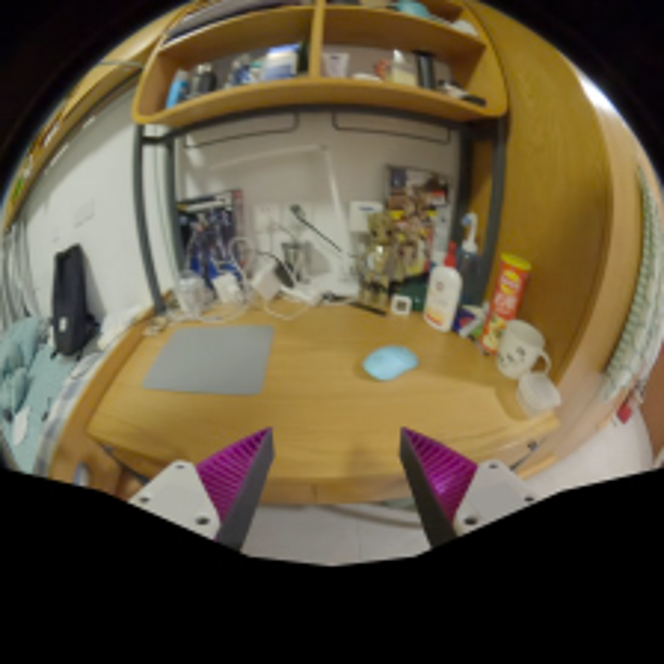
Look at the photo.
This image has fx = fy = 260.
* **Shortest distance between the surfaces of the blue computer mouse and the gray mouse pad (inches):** 6.8
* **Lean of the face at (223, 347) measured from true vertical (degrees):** 90
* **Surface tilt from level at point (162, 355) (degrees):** 0
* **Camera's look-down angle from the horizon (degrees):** 34
